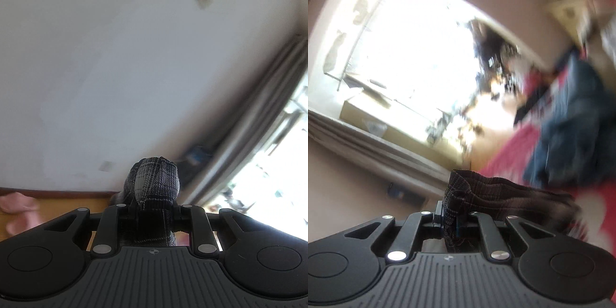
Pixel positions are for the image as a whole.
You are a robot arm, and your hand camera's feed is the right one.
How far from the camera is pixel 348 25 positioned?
1697mm

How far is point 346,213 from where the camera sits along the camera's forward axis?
3.933 feet

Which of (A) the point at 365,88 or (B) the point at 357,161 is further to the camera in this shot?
(A) the point at 365,88

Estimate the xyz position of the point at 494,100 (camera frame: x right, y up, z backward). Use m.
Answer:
(0.431, 0.687, -2.201)

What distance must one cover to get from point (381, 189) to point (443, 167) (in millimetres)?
706

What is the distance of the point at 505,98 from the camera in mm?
2061

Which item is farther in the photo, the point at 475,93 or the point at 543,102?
the point at 475,93

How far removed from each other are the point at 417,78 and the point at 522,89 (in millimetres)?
1418

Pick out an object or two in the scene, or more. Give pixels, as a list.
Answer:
- bright window (408, 61)
- red flowered bedspread (611, 197)

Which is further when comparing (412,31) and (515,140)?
(412,31)

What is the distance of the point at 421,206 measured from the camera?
1.701 meters

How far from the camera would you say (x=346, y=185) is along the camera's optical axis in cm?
138.0

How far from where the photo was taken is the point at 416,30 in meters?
1.803

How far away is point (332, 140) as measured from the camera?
139.1 cm

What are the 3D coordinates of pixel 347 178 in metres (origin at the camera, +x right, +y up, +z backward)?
(-1.101, -0.226, -1.440)

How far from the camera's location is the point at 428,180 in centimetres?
171.0

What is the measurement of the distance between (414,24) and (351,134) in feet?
5.139

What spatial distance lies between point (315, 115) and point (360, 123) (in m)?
0.572
